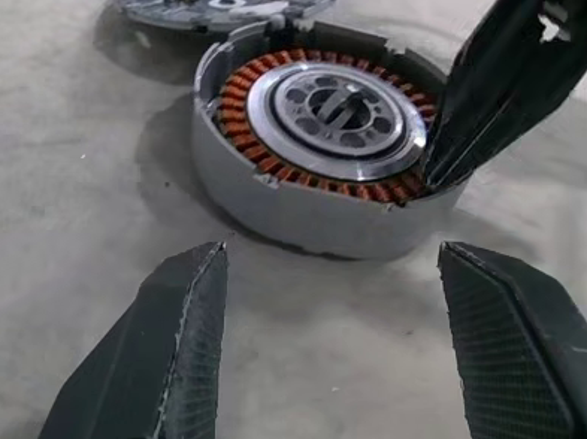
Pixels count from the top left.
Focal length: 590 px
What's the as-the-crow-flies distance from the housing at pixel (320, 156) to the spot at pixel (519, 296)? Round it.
10cm.

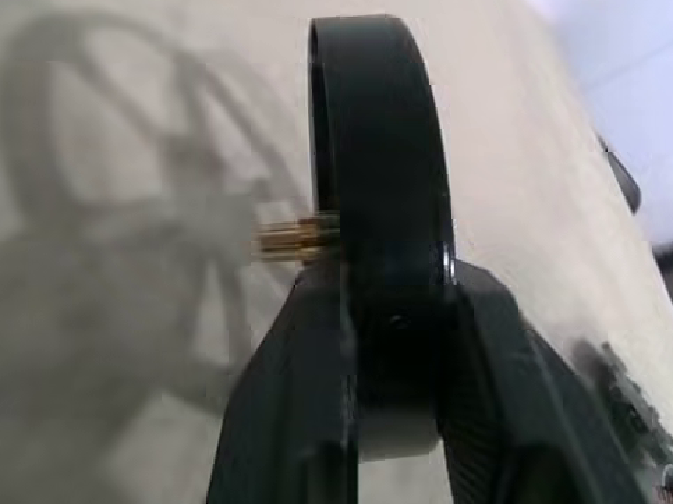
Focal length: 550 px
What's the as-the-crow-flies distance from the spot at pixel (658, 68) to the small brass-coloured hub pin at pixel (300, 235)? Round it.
99cm.

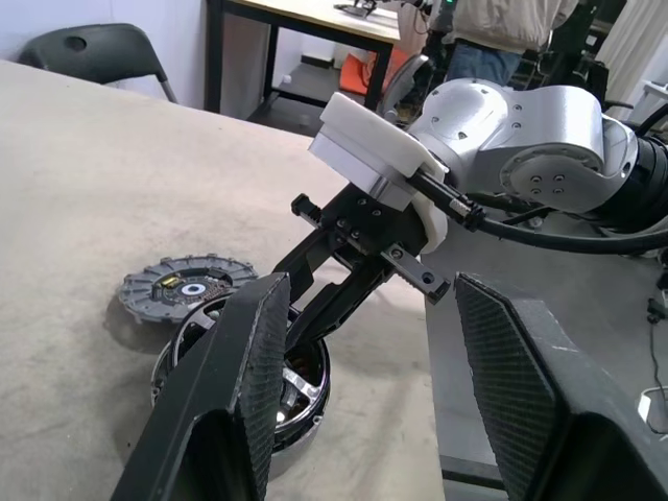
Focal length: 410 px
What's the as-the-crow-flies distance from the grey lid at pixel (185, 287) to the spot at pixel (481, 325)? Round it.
24cm.

